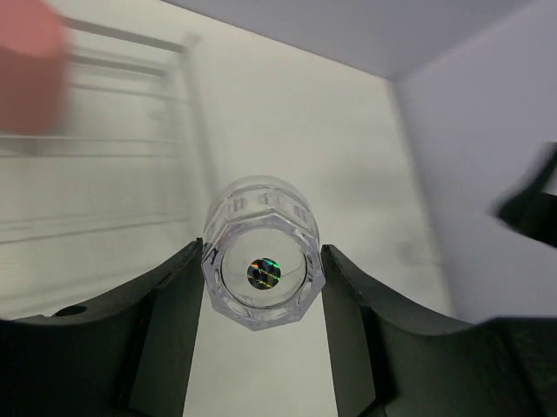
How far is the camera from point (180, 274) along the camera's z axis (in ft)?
0.351

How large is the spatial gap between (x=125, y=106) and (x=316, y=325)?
1.368ft

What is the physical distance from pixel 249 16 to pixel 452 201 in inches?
24.48

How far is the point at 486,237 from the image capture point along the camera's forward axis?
0.780 meters

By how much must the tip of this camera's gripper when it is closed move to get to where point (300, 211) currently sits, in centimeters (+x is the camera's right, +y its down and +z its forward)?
(1.7, -1.7, 0.8)

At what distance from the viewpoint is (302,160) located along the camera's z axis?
2.009ft

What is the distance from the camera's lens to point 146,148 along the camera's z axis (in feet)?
1.408

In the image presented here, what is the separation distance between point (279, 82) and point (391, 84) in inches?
17.30

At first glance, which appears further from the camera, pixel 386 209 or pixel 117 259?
pixel 386 209

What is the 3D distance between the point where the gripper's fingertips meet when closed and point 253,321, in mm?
30

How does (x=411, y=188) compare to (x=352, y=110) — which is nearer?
(x=352, y=110)

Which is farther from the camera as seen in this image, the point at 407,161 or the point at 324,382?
the point at 407,161

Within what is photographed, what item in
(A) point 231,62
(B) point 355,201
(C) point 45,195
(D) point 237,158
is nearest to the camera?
(C) point 45,195

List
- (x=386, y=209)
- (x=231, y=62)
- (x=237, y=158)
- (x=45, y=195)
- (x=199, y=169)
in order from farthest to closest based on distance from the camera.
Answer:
(x=386, y=209), (x=231, y=62), (x=237, y=158), (x=199, y=169), (x=45, y=195)

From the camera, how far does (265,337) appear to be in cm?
47.3

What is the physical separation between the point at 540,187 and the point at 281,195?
31.8 centimetres

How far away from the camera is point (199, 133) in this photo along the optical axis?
0.487 metres

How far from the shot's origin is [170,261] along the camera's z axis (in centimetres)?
11.7

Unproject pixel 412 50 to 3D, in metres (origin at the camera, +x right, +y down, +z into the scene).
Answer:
(0.323, -0.382, 0.804)

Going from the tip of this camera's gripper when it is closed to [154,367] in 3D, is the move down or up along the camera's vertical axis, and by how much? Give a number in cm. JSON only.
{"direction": "down", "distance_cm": 2.2}

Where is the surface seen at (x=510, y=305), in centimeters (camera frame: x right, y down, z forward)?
(52.5, 21.3, 75.8)

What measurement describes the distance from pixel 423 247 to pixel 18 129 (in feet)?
2.614

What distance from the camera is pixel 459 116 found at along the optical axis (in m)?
0.802

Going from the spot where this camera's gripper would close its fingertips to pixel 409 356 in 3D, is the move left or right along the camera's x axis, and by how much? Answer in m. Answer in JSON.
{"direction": "right", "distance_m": 0.026}

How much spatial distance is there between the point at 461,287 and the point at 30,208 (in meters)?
0.876

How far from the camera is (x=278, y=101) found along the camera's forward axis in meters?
0.612

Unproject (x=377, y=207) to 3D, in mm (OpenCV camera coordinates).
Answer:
(215, -8, 732)
